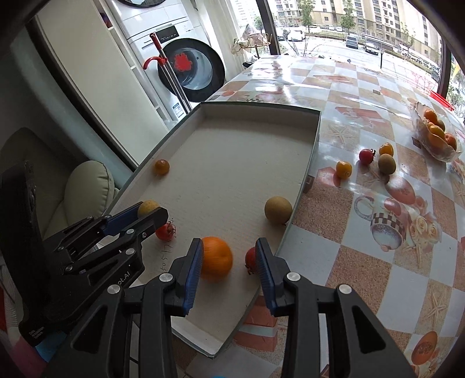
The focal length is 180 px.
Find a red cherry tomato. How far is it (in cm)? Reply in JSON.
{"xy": [167, 231], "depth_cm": 17.6}
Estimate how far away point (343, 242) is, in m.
0.142
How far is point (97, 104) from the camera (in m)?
0.524
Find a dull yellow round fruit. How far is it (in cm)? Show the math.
Location: (278, 209)
Edge pixels: (264, 210), (292, 210)
Apparent span = 292 - 264 = 28 px
True span: about 2.6 cm
Depth = focal length * true span / apparent span = 180 * 2.6 / 28 = 16.7 cm
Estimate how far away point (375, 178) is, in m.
0.161
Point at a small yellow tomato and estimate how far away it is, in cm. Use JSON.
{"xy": [343, 167], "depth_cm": 16.7}
